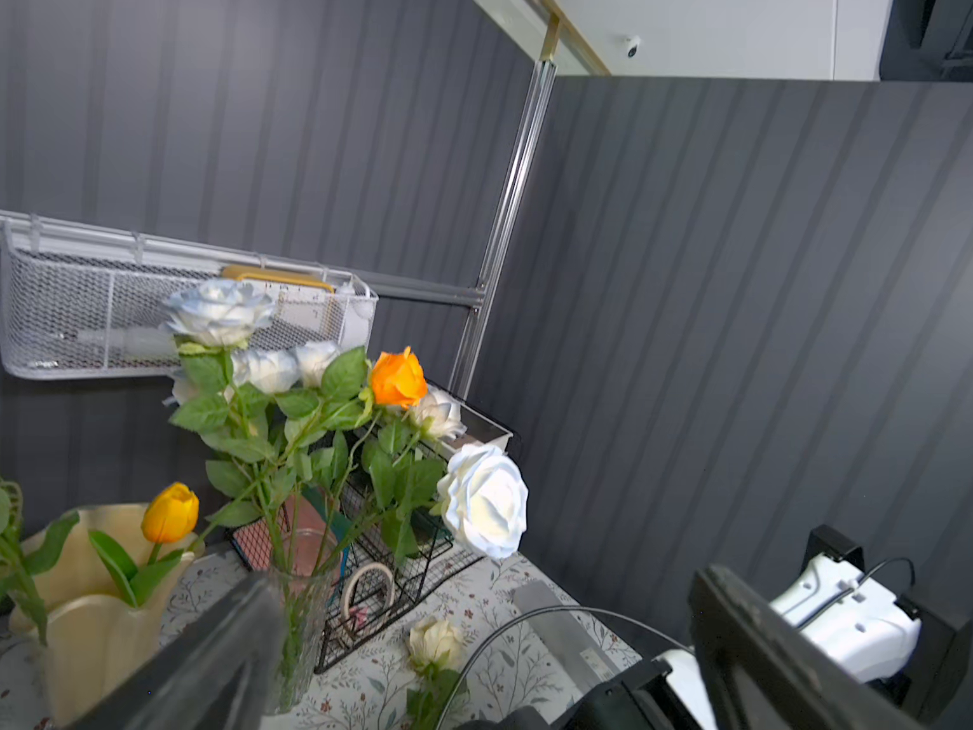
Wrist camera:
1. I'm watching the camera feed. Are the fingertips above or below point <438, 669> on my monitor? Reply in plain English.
In the camera image, the fingertips are above point <438, 669>.
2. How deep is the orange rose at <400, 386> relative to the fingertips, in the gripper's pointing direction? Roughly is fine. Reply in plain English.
The remaining forward travel before the fingers are even with the orange rose at <400, 386> is 31 cm.
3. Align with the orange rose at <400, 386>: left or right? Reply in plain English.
Compared with the jaws, the orange rose at <400, 386> is off to the left.
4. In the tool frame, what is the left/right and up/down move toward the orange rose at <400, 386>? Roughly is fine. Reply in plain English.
Aligning the claw with the orange rose at <400, 386> in the gripper frame takes 8 cm left and 14 cm down.
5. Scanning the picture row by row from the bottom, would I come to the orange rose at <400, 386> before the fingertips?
No.
